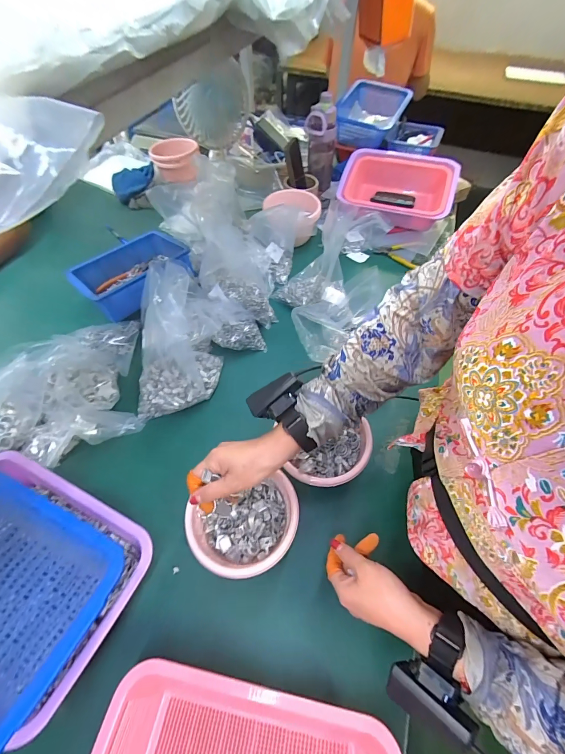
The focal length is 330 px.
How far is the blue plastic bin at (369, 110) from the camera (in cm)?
110.3
